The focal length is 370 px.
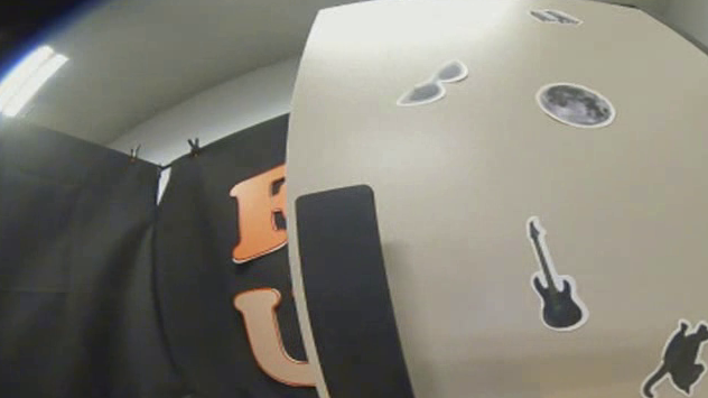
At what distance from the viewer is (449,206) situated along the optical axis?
172mm

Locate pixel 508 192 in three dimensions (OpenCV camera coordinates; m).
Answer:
(0.077, -0.006, 0.169)

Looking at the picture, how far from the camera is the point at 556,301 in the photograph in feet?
0.447

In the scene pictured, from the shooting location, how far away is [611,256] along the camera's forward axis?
0.139 metres

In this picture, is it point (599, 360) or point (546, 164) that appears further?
point (546, 164)

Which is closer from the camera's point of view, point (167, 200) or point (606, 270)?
point (606, 270)

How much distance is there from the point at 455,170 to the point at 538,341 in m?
0.106

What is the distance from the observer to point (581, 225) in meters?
0.151

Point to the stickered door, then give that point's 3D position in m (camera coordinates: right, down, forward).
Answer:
(586, 367), at (0.102, 0.083, 0.117)

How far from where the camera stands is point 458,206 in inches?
6.72

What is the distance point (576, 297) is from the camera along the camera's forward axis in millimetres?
134

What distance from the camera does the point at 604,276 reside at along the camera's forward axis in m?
0.135

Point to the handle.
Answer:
(361, 333)

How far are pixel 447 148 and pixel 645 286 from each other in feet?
0.442

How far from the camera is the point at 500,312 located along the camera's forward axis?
5.53 inches

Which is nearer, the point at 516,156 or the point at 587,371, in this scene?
the point at 587,371

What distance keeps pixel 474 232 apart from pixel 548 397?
9.6 cm

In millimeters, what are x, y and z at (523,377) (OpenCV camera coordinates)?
(72, 87, 123)

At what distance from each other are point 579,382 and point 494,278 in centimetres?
7.0
